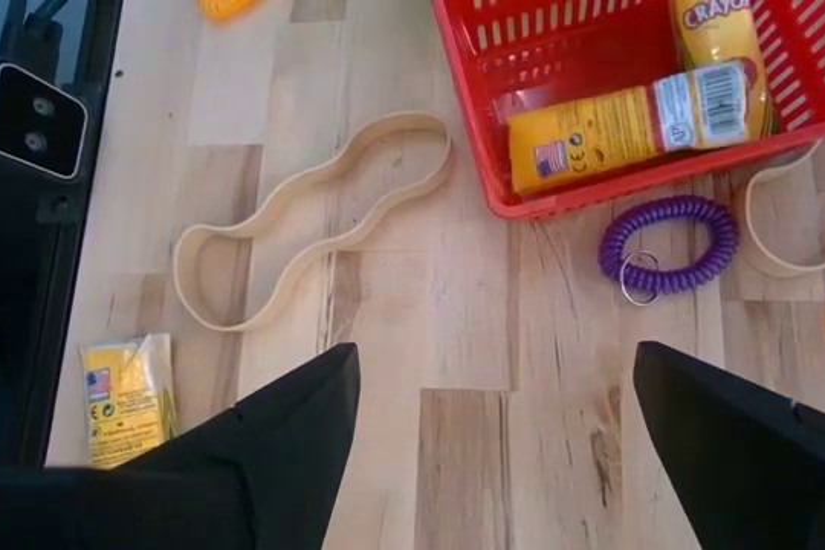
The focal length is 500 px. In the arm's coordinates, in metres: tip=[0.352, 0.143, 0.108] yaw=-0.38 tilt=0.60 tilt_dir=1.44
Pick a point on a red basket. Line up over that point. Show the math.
Red basket: at (540, 52)
Spot straight below the gripper: (527, 372)
Offset right in the image ≈ 0.009 m
Offset up in the image ≈ 0.154 m
Image right, in the arm's axes = (cos(yaw), sin(yaw)) = (cos(-0.38), sin(-0.38)) = (0.929, -0.371)
Image up, in the arm's axes = (-sin(yaw), cos(yaw)) = (0.371, 0.929)
Move = offset right × image right + offset up × image up = 0.009 × (0.929, -0.371) + 0.154 × (0.371, 0.929) = (0.065, 0.140) m
New position = tip + move = (0.352, 0.143) + (0.065, 0.140) = (0.417, 0.283) m
Length of the move = √(0.065² + 0.140²) = 0.154 m
Already lined up (within 0.02 m)? 0.154 ≥ 0.02, so no
